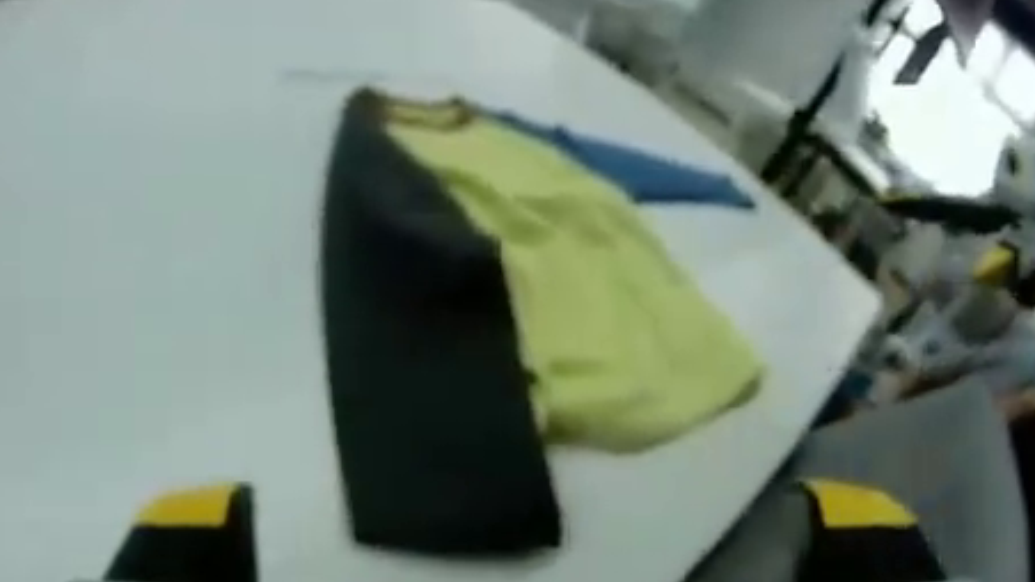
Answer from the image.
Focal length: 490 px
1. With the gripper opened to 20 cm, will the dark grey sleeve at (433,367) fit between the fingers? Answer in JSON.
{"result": true}
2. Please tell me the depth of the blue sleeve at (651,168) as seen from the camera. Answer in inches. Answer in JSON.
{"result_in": 23.8}
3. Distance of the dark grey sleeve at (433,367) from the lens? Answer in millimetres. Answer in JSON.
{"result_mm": 247}
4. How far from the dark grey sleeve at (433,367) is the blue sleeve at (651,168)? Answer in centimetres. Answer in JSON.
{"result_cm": 45.8}
